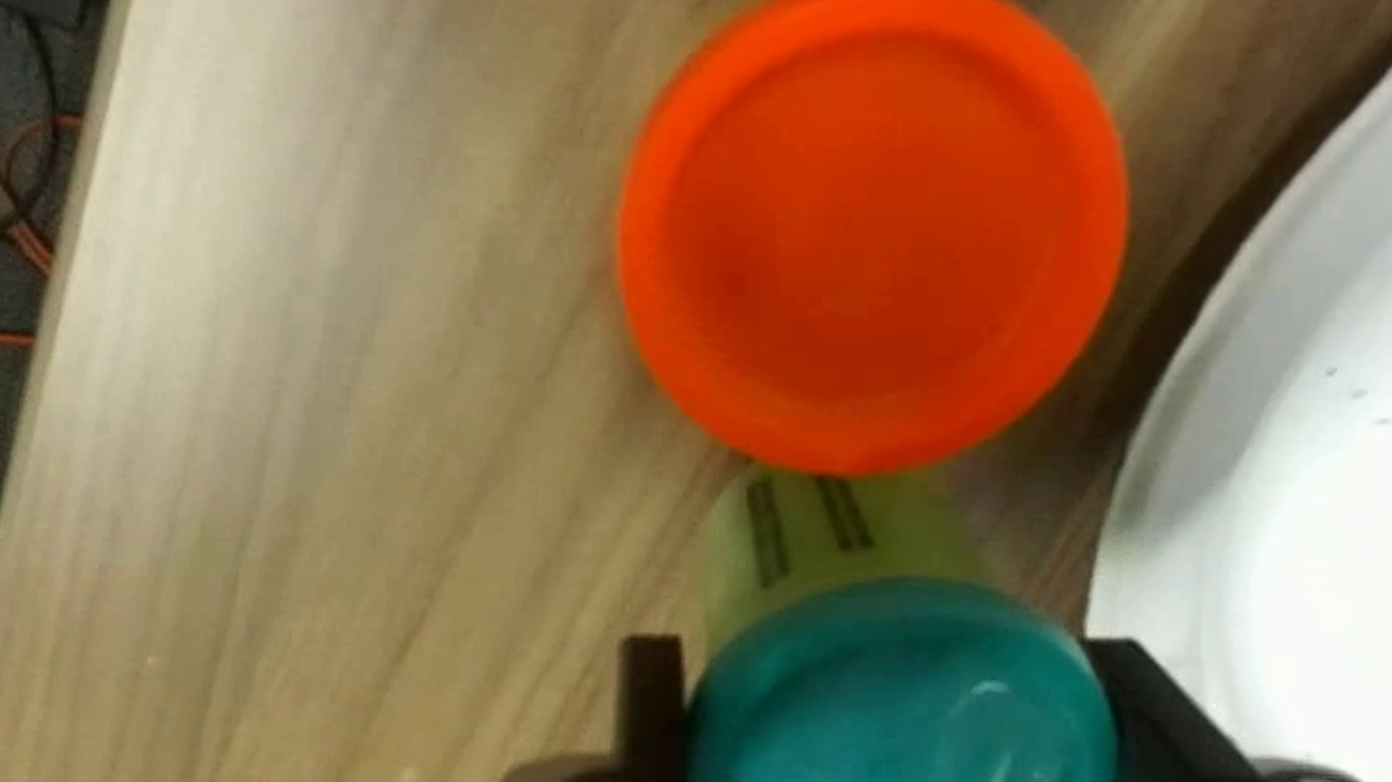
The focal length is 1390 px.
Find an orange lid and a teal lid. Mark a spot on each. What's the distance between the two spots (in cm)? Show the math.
Orange lid: at (874, 216), depth ~ 14.0 cm
Teal lid: at (898, 709), depth ~ 15.1 cm
Offset across the image ~ 5.1 cm
Depth offset = 15.1 - 14.0 = 1.1 cm
Total distance = sqrt(offset across the image**2 + depth offset**2) = sqrt(5.1**2 + 1.1**2) = 5.2 cm
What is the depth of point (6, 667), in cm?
22.8
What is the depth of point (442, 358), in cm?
20.2
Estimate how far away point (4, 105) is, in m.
1.20
